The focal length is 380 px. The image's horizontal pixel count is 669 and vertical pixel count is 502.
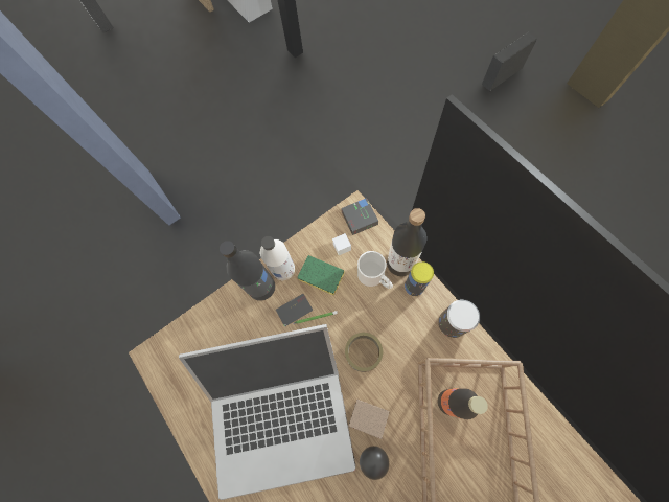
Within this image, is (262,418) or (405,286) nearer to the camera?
(262,418)

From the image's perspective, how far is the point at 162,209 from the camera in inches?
76.61

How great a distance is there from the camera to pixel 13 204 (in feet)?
7.135

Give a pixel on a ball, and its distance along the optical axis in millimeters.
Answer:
(374,462), 825 millimeters

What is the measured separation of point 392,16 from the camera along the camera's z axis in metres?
2.532

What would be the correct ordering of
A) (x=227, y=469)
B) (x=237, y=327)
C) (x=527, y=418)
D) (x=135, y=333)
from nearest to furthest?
1. (x=527, y=418)
2. (x=227, y=469)
3. (x=237, y=327)
4. (x=135, y=333)

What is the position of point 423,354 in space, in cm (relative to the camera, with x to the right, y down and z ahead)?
(22.4, 25.8, 96.2)

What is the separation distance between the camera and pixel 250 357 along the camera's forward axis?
843mm

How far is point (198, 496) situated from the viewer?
5.334 ft

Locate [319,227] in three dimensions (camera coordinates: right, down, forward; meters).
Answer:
(-0.043, -0.067, 1.096)

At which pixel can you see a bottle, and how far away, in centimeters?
(277, 258), 90.6 centimeters

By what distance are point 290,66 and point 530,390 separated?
7.398 feet

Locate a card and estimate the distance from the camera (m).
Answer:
[294, 310], 1.016 m

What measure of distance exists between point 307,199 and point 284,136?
44.0 cm

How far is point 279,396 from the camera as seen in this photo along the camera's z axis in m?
0.931

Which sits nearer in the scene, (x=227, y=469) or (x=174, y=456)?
(x=227, y=469)

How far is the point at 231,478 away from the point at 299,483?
0.511ft

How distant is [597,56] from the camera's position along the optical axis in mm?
2034

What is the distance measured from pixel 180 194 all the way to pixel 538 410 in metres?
1.954

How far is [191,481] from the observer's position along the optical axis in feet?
5.400
